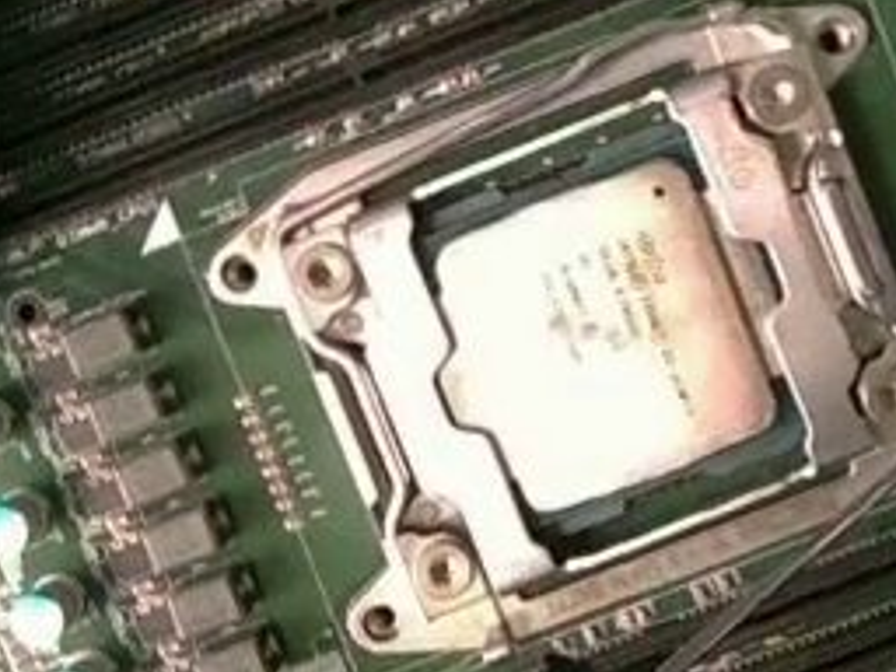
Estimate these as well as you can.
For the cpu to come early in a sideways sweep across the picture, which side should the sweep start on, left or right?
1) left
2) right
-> 2
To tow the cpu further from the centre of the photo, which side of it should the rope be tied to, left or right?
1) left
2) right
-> 2
